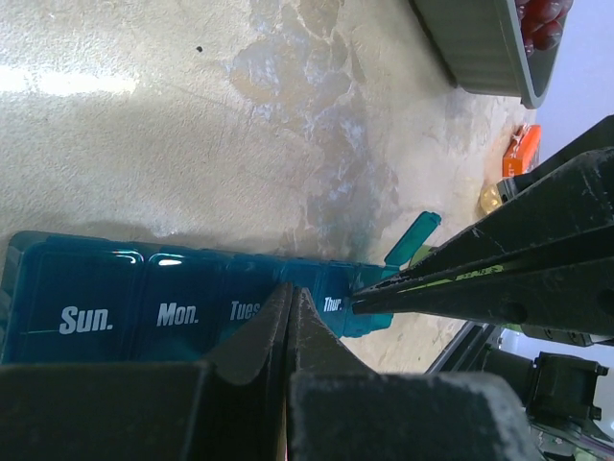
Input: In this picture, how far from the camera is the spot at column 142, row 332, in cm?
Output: 10.6cm
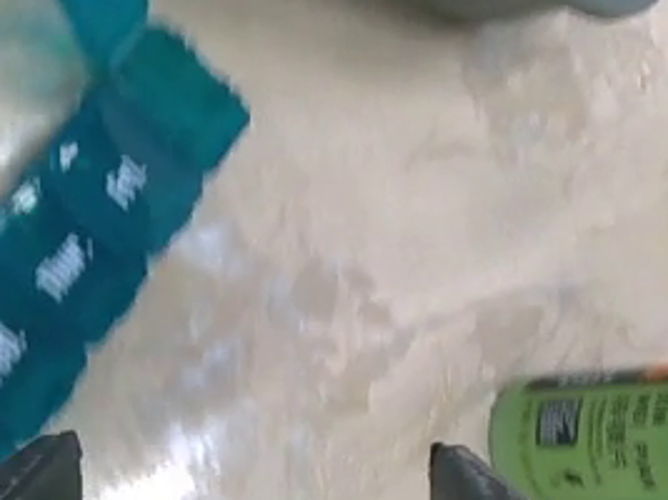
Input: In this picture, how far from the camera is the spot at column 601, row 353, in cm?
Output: 40.1cm
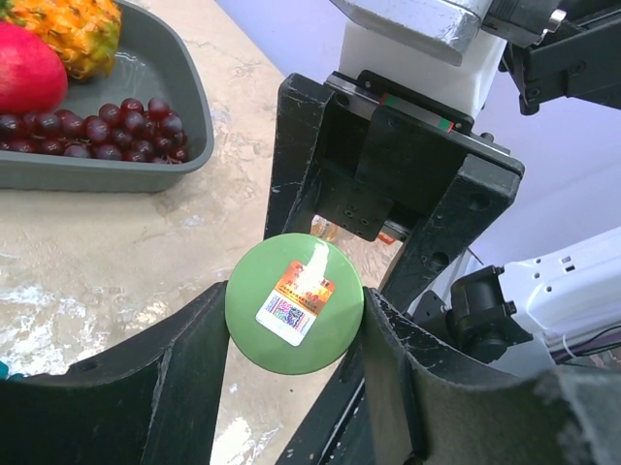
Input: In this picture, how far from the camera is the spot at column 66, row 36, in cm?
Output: 35.3cm
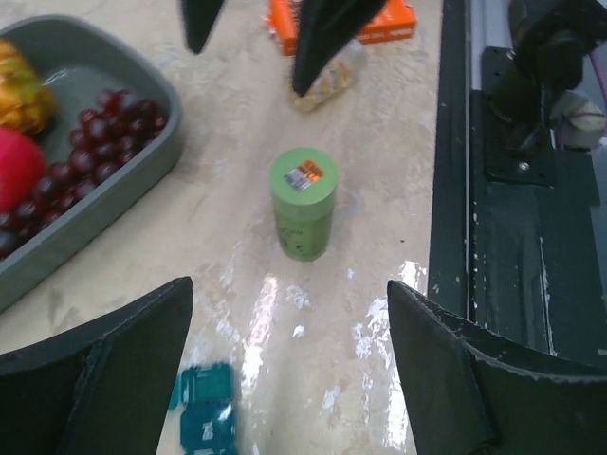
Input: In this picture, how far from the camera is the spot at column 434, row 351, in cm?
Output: 9.6cm
